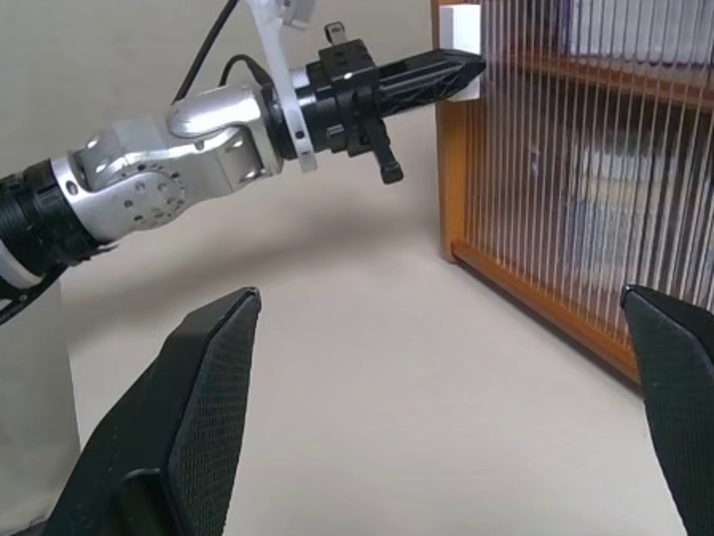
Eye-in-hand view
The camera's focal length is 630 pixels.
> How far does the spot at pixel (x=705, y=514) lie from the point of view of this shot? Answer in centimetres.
7.5 centimetres
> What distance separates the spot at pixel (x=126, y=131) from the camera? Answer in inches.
14.2 inches
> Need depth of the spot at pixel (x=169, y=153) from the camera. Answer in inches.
14.0 inches
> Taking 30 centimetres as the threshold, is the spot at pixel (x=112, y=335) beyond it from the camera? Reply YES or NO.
YES
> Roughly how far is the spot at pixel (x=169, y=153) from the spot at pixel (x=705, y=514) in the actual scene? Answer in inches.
13.0 inches
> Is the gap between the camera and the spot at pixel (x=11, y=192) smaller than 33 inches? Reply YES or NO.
YES
